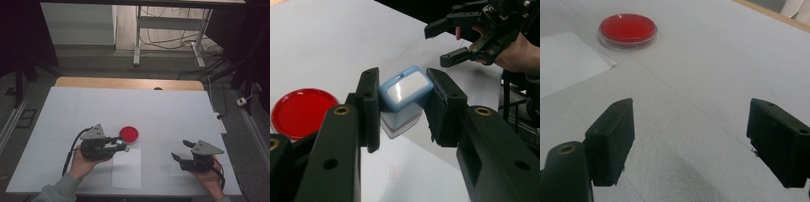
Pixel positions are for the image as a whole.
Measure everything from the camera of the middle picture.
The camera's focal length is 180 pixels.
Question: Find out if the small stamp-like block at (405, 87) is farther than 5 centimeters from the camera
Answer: Yes

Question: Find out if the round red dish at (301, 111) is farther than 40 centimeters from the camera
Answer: No

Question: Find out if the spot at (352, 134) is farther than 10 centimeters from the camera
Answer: No

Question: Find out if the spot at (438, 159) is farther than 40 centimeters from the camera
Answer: No

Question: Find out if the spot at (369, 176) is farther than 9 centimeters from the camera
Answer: Yes

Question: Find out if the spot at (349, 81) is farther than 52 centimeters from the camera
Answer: No

